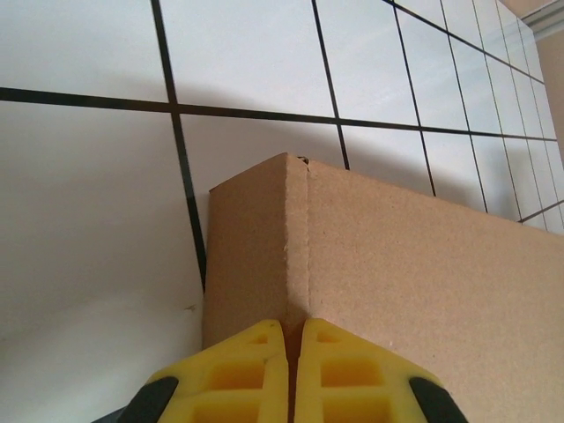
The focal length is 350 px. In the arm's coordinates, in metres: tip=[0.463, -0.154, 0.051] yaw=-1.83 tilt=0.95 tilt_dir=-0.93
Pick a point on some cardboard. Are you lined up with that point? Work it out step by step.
Cardboard: pixel (451, 285)
Spot straight below the gripper: (220, 330)
Gap right in the image: about 0.081 m
Gap up in the image: about 0.015 m
Image right, in the arm's axes = (cos(yaw), sin(yaw)) = (cos(-1.83), sin(-1.83)) = (-0.256, -0.967)
Image up, in the arm's axes = (-sin(yaw), cos(yaw)) = (0.967, -0.256)
Move = gap right * image right + gap up * image up = 0.081 * (-0.256, -0.967) + 0.015 * (0.967, -0.256) = (-0.006, -0.082) m
Target = tip + move = (0.463, -0.154) + (-0.006, -0.082) = (0.457, -0.236) m
Distance to move = sqrt((-0.006)^2 + (-0.082)^2) = 0.082 m
Lined up (within 0.02 m)? 0.082 >= 0.02, so no
